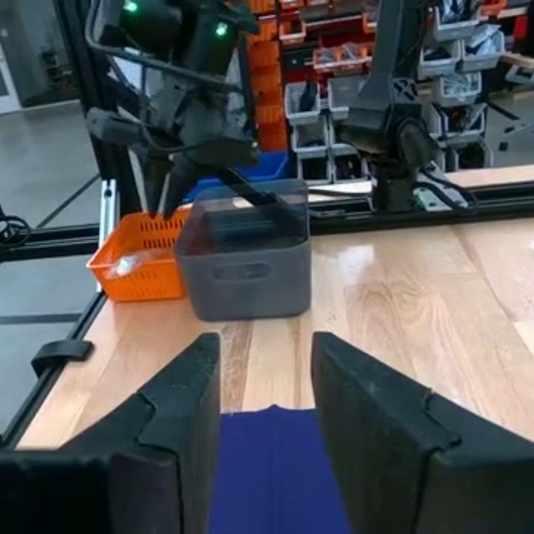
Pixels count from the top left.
how far do the fingers have to go forward to get to the grey bin at pixel column 242, row 257
Answer in metres. Answer in JSON.

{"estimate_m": 0.330}

Is my end effector aligned on the grey bin at pixel column 242, row 257 inside 0.04 metres? Answer in JSON.

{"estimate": false}

